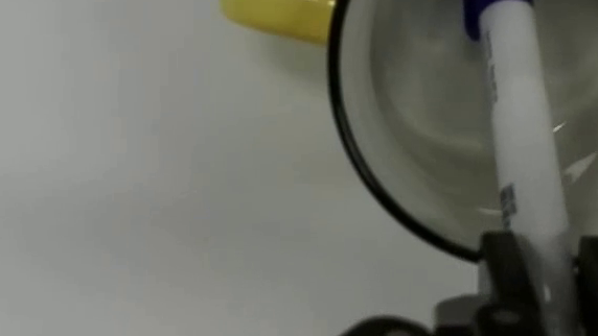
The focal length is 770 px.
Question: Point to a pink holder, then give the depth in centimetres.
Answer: not in frame

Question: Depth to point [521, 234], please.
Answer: approximately 17.3 centimetres

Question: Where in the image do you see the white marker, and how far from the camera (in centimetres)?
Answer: [526, 110], 18.5 centimetres

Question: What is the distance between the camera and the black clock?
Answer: not found

